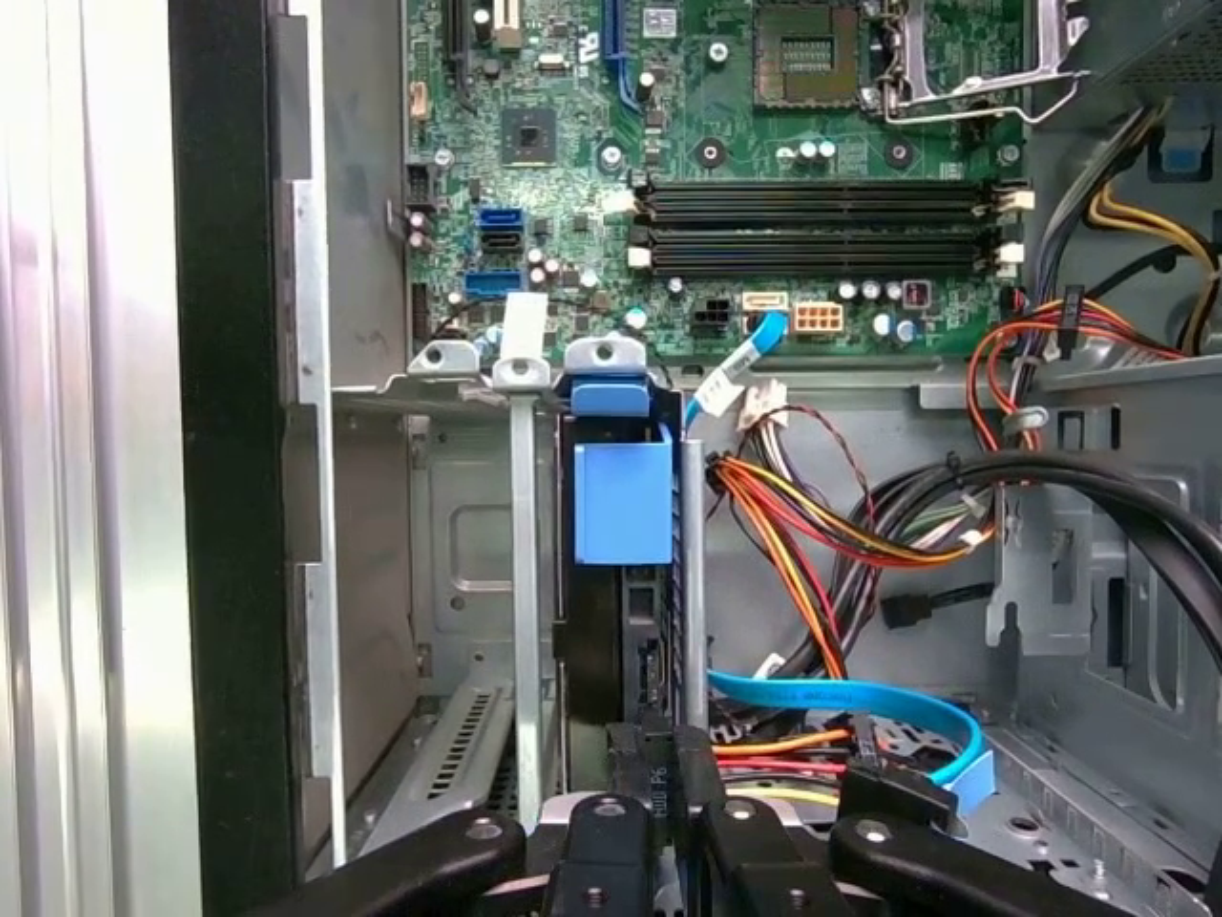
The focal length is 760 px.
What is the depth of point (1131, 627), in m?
0.30
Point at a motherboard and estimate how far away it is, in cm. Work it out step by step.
Location: (680, 167)
Edge pixels: (407, 181), (1016, 181)
Size in the image = 1016 - 407 = 609 px
Physical size: about 23.6 cm
Depth = focal length * physical size / size in the image = 760 * 23.6 / 609 = 29.5 cm
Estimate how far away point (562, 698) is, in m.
0.17
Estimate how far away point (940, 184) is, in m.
0.29
